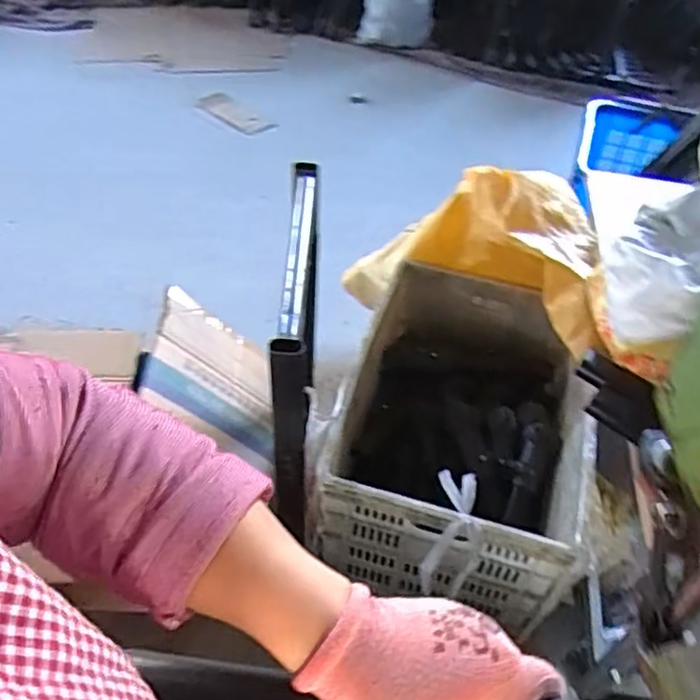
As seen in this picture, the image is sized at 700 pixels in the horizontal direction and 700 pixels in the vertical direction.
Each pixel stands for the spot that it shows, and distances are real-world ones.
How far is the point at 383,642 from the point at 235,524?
0.297 ft

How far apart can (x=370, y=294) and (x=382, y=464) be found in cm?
44.4

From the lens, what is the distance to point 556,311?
135.0 centimetres

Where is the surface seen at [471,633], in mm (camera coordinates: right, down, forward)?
(59, 138, 318)

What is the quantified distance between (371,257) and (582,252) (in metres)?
0.604

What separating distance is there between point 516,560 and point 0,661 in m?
1.039

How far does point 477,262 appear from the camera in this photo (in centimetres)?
147.2

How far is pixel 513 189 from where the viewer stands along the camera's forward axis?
131.4cm

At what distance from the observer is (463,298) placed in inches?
62.02

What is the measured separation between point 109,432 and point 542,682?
0.803 feet

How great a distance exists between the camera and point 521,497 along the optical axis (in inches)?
54.37

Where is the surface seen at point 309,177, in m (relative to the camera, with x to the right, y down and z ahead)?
(-0.067, -0.287, 1.078)

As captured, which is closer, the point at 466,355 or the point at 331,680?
the point at 331,680

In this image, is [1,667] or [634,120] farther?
[634,120]

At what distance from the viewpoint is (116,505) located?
1.062 ft

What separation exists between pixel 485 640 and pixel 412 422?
121.1 centimetres

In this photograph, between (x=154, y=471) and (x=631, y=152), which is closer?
(x=154, y=471)

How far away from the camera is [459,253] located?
1481mm

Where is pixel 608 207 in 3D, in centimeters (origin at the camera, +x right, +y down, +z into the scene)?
(53.0, -29.3, 131.1)

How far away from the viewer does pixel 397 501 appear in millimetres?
1116

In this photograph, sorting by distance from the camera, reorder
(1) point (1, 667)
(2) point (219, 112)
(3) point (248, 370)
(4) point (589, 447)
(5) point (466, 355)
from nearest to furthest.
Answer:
1. (1) point (1, 667)
2. (4) point (589, 447)
3. (3) point (248, 370)
4. (5) point (466, 355)
5. (2) point (219, 112)

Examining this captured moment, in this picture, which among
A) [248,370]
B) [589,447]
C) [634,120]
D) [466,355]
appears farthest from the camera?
[634,120]

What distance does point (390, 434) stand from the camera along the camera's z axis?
1525mm
